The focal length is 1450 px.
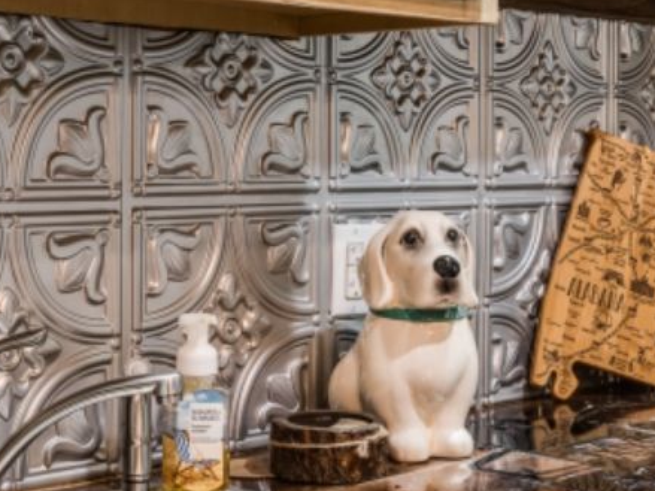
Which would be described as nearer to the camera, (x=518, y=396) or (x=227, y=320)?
(x=227, y=320)

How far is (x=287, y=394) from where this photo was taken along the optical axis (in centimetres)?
186

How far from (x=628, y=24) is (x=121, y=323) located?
107cm

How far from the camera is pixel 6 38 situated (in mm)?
1558

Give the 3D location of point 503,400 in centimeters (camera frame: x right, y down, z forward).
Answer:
(26, 23, 215)

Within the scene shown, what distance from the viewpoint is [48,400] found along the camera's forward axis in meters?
1.63

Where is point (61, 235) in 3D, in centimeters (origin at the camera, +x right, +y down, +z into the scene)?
(-30, -1, 163)

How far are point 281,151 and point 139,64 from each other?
0.24 meters

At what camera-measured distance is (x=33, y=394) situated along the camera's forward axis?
161cm

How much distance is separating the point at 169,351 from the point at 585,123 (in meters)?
0.86

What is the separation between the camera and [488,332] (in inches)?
83.6

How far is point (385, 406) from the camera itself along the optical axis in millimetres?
1750

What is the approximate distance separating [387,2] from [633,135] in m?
0.97

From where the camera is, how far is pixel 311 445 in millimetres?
1631

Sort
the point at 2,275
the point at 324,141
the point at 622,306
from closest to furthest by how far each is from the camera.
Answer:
the point at 2,275, the point at 324,141, the point at 622,306

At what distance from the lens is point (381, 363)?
5.73 feet

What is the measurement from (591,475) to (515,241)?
0.54 m

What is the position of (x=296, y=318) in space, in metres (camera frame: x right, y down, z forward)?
(-0.04, 0.09, 1.87)

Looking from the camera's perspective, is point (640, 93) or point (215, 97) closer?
point (215, 97)

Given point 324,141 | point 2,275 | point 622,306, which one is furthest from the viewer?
point 622,306

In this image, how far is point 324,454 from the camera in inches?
64.1

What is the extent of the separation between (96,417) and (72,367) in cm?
7

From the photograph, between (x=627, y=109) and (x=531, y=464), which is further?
(x=627, y=109)
